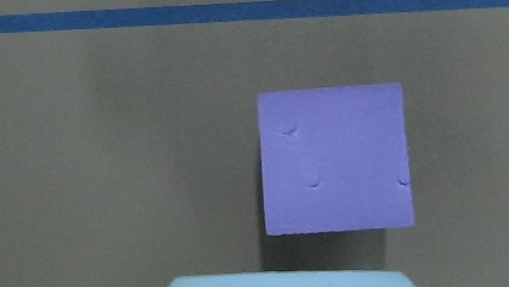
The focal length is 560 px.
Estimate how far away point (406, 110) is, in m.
0.30
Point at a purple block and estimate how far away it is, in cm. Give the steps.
Pixel: (335, 175)
Edge pixels: (329, 87), (340, 231)
Size in the image = sqrt((340 - 329)^2 + (231 - 87)^2) = 144 px
True size: about 6.0 cm
Distance from the camera = focal length * true size / size in the image = 560 * 6.0 / 144 = 23.3 cm
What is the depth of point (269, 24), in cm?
30.4
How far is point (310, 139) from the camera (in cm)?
23.8
